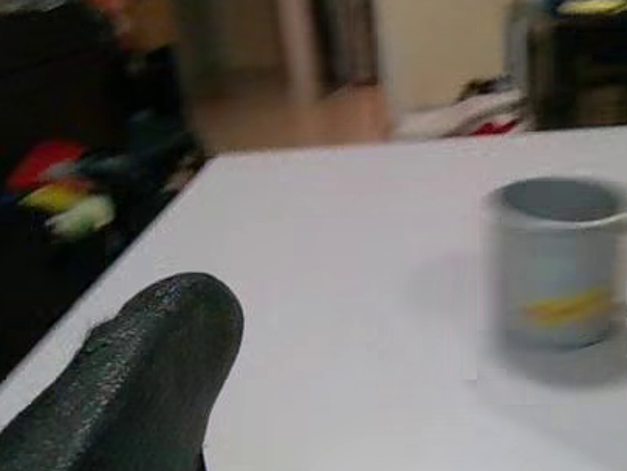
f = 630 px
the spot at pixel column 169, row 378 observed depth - 8 cm
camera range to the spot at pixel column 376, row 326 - 39 cm
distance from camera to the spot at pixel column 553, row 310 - 32 cm
